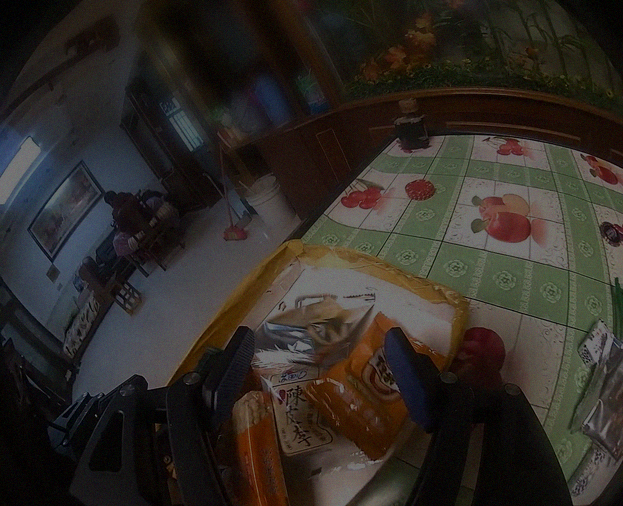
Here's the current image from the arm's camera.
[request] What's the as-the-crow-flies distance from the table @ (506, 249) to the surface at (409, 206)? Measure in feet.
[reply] 0.4
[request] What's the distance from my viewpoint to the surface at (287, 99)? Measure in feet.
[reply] 3.9
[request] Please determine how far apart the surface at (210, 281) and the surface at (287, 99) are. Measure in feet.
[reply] 4.9
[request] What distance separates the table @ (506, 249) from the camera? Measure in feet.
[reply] 0.6
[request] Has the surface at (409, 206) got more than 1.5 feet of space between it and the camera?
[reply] nope
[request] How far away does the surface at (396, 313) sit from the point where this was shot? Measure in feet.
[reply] 0.6
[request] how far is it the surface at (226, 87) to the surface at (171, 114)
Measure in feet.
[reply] 10.4
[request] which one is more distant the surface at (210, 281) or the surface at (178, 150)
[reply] surface at (178, 150)
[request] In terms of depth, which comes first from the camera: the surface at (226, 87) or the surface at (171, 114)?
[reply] surface at (226, 87)
